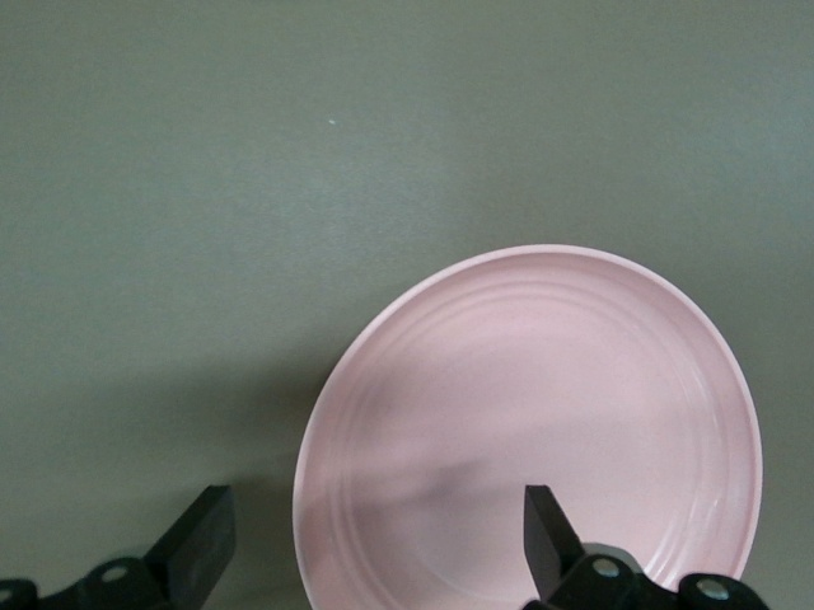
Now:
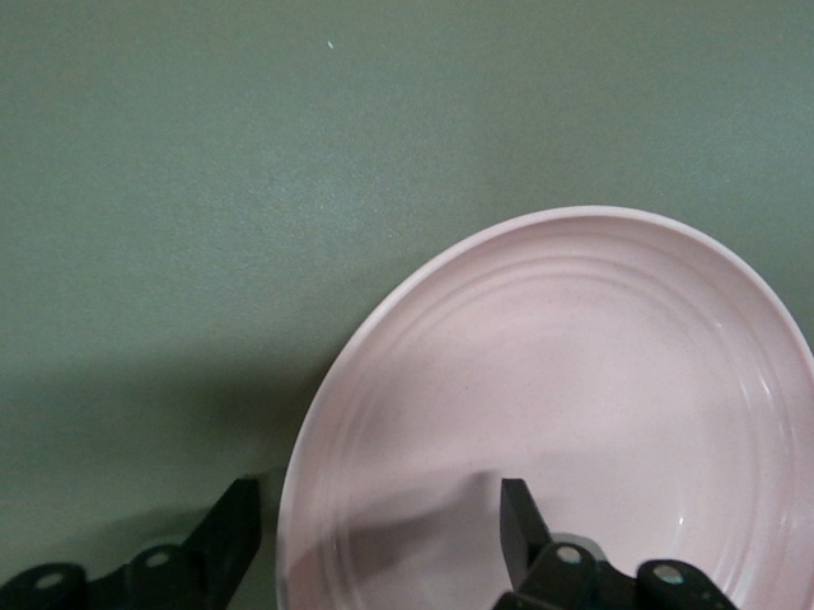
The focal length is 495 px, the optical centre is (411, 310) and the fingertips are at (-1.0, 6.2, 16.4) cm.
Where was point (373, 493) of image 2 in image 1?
[371, 470]
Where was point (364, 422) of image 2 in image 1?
[361, 415]
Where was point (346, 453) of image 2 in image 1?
[348, 438]
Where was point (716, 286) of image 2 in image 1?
[656, 305]
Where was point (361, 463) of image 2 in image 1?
[361, 446]
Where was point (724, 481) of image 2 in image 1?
[670, 465]
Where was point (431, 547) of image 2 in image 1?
[422, 517]
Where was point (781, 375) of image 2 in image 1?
[714, 377]
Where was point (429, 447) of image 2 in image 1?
[415, 435]
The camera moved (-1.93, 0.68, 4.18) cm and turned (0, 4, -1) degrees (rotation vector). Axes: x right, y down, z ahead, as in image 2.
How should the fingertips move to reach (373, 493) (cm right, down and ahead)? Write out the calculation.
Match in image 1: (371, 470)
Lens distortion: small
Without the rotation = (371, 470) rotated by (0, -4, 1) degrees = (333, 470)
Parallax in x = 333 - 373 = -40 px
Pixels from centre = 333 - 411 = -78 px
Depth = (focal length * move right - pixels from centre * move ahead) / parallax = (495 * (-1.93) - (-78) * 4.18) / (-40) = (-955.35 - (-326.04)) / (-40) = -629.31 / (-40) = 15.7 cm
Right of the camera = (x - centre x) * depth / focal length = (373 - 411) * 15.7 / 495 = -1.2 cm
Down from the camera = (y - centre y) * depth / focal length = (493 - 310) * 15.7 / 495 = 5.8 cm
From the fingertips = (right, down, depth) - fingertips = (-1.2, 5.8, 15.7) - (-1.0, 6.2, 16.4) = (-0.2, -0.4, -0.7) cm
Is that point where the fingertips would close? yes
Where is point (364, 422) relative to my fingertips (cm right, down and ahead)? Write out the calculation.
Match in image 1: (361, 415)
Lens distortion: small
Without the rotation = (361, 415) rotated by (0, -4, 1) degrees = (324, 415)
Parallax in x = 324 - 364 = -40 px
Pixels from centre = 324 - 411 = -87 px
Depth = (focal length * move right - pixels from centre * move ahead) / parallax = (495 * (-1.93) - (-87) * 4.18) / (-40) = (-955.35 - (-363.66)) / (-40) = -591.69 / (-40) = 14.8 cm
Right of the camera = (x - centre x) * depth / focal length = (364 - 411) * 14.8 / 495 = -1.4 cm
Down from the camera = (y - centre y) * depth / focal length = (422 - 310) * 14.8 / 495 = 3.3 cm
From the fingertips = (right, down, depth) - fingertips = (-1.4, 3.3, 14.8) - (-1.0, 6.2, 16.4) = (-0.4, -2.9, -1.6) cm
Is that point where the fingertips would close? no
